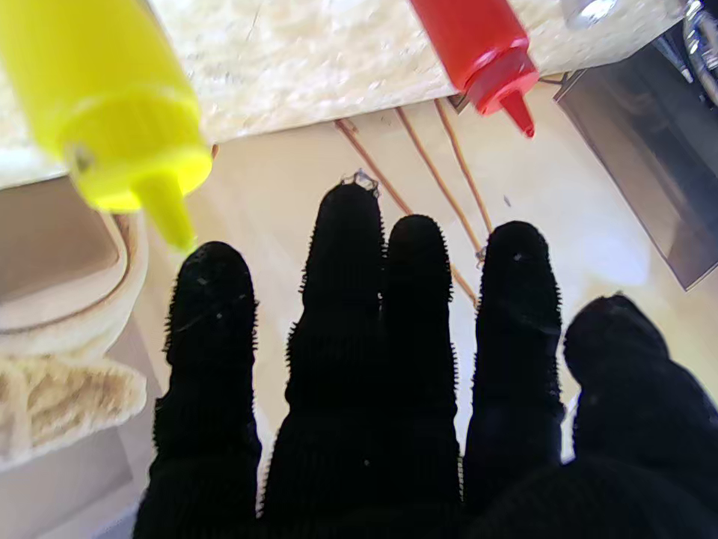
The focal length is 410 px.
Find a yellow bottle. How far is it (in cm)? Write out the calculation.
Location: (102, 97)
Edges: (38, 145), (188, 76)
Size in the image = sqrt((188 - 38)**2 + (145 - 76)**2) = 165 px
Real size ~ 4.5 cm
Depth = focal length * real size / size in the image = 410 * 4.5 / 165 = 11.2 cm
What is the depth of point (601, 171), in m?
0.669
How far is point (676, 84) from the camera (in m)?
0.910
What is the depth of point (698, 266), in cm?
67.8
